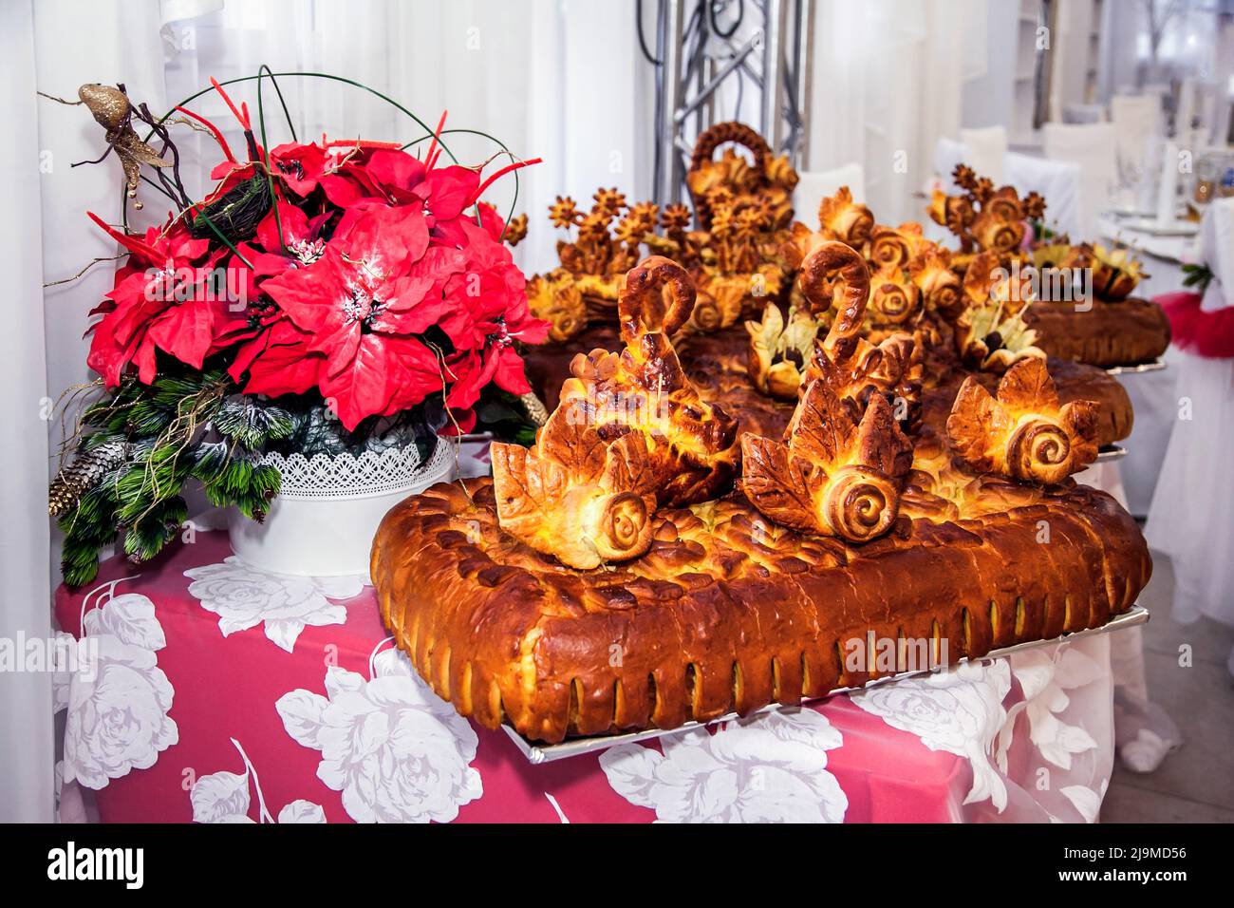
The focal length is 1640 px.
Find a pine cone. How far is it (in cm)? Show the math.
Position in the image: (83, 475)
Opposite edges: (47, 506), (122, 441)
Span in pixels = √((122 − 47)² + (506 − 441)²) = 99 px
Real span ≈ 7.9 cm
Depth = focal length × real span / span in pixels = 1640 × 7.9 / 99 = 130.9 cm
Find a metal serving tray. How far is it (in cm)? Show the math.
Position in the image: (649, 734)
Opposite edges: (526, 754), (1148, 615)
Span in pixels = √((1148 − 526)² + (754 − 615)²) = 637 px
Real span ≈ 42.5 cm
Depth = focal length × real span / span in pixels = 1640 × 42.5 / 637 = 109.4 cm
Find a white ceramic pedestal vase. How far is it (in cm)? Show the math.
Position in the image: (332, 508)
Opposite edges: (238, 555), (453, 451)
Span in pixels = √((453 − 238)² + (555 − 451)²) = 239 px
Real span ≈ 19.6 cm
Depth = focal length × real span / span in pixels = 1640 × 19.6 / 239 = 134.5 cm
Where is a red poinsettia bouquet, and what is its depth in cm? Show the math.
Position in the image: (284, 317)
Opposite edges: (54, 484), (532, 162)
Span in pixels = √((532 − 54)² + (484 − 162)²) = 576 px
Real span ≈ 44.8 cm
Depth = focal length × real span / span in pixels = 1640 × 44.8 / 576 = 127.6 cm
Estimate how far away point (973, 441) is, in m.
1.315
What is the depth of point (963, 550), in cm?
121.2
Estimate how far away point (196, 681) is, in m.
1.303
